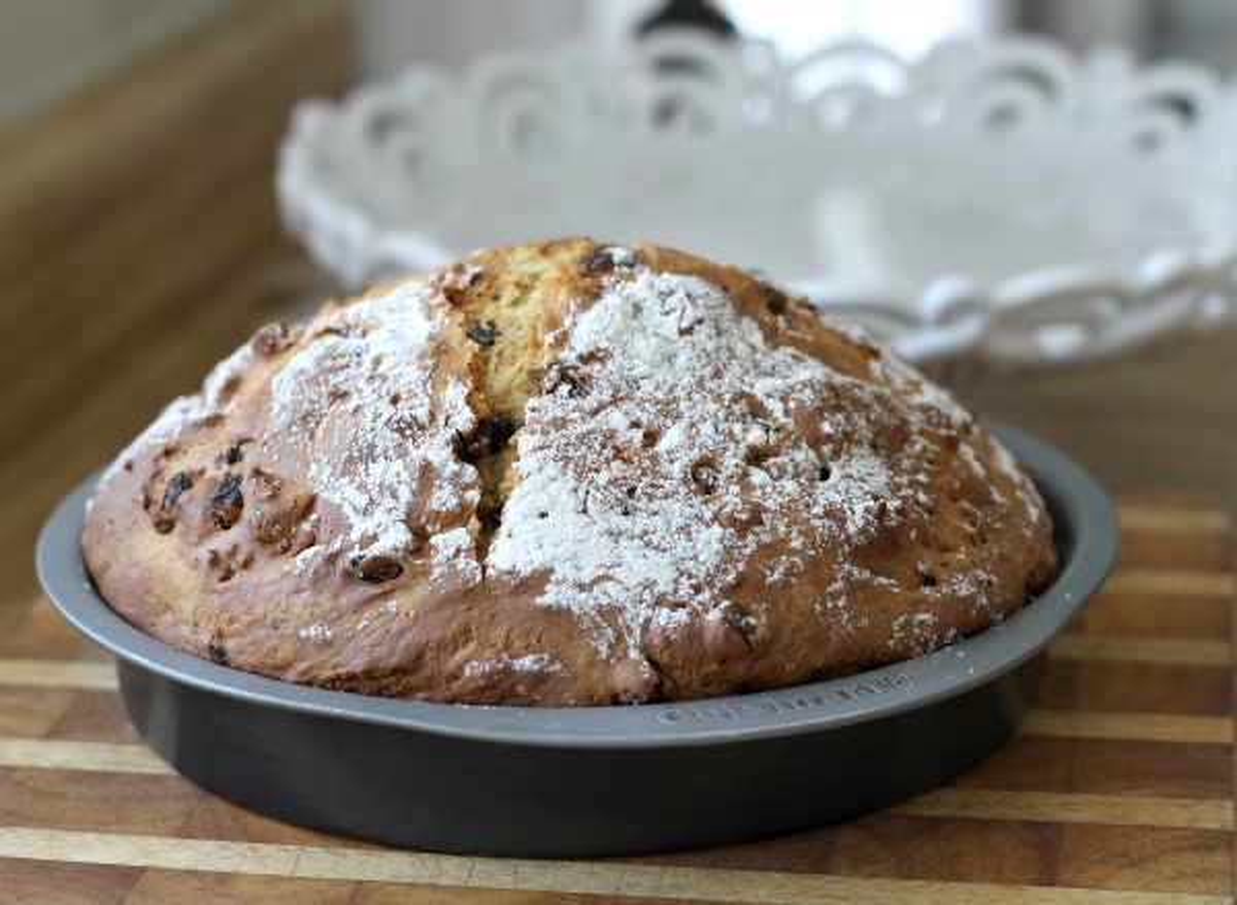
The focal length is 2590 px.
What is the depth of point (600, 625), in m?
0.57
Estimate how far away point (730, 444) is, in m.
0.60
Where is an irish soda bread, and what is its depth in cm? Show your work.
Position in the image: (563, 495)
Opposite edges: (93, 504), (1033, 495)
Size in the image = sqrt((1033 - 93)^2 + (504 - 495)^2) = 940 px
True size ≈ 21.8 cm
Depth = focal length * true size / size in the image = 2590 * 21.8 / 940 = 60.1 cm
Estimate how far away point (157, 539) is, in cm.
61.8
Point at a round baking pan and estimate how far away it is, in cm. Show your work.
Position in the image: (590, 747)
Opposite edges: (153, 747), (1035, 689)
Size in the image = sqrt((1035 - 153)^2 + (747 - 689)^2) = 884 px
True size ≈ 19.7 cm
Depth = focal length * true size / size in the image = 2590 * 19.7 / 884 = 57.7 cm
